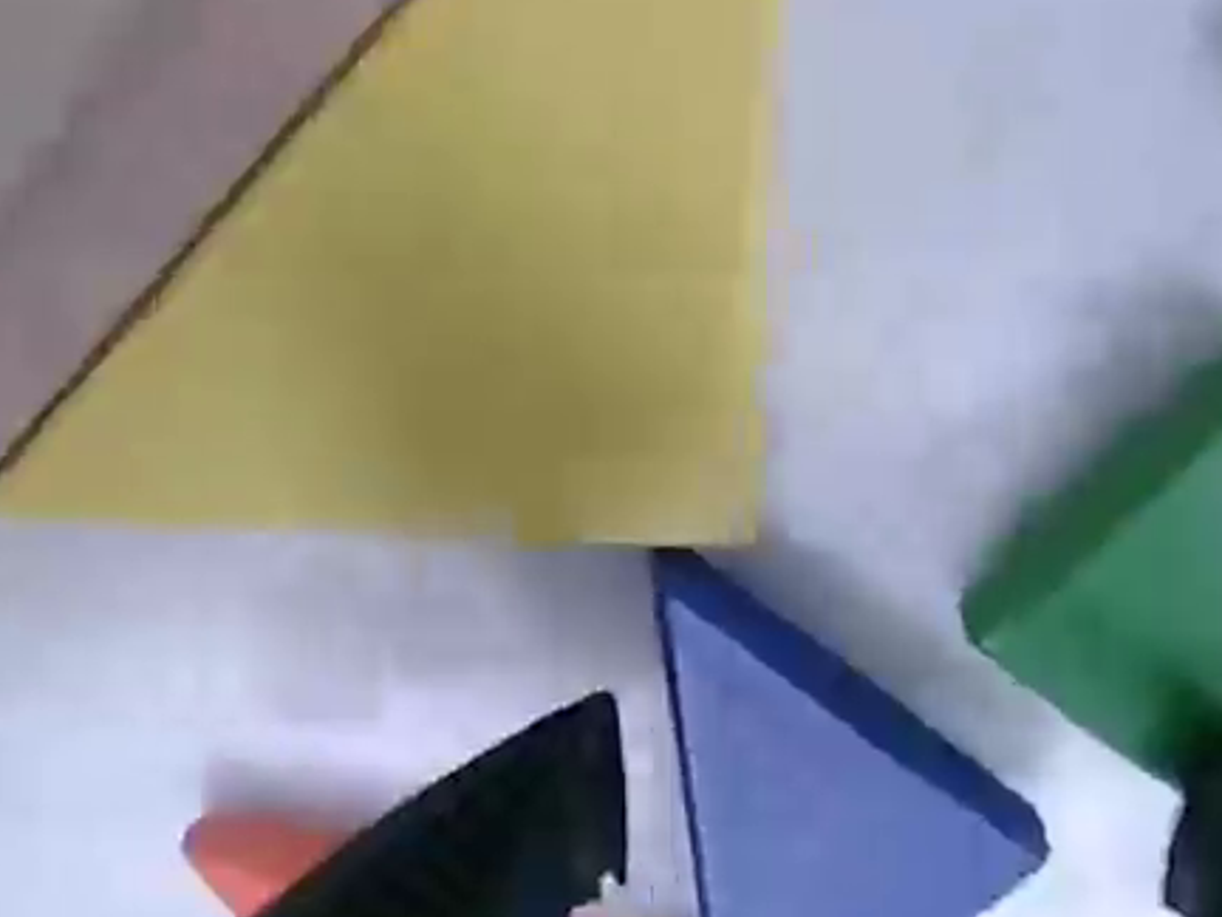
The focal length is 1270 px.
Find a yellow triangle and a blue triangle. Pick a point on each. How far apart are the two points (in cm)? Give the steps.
Yellow triangle: at (473, 312), depth ≈ 10.1 cm
Blue triangle: at (852, 841), depth ≈ 12.0 cm
Gap across the image ≈ 5.6 cm
Depth gap = 12.0 - 10.1 = 1.9 cm
Distance = √(gap across the image² + depth gap²) = √(5.6² + 1.9²) = 5.9 cm
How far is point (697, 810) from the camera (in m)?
0.119
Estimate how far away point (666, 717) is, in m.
0.121
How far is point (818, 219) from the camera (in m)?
0.098
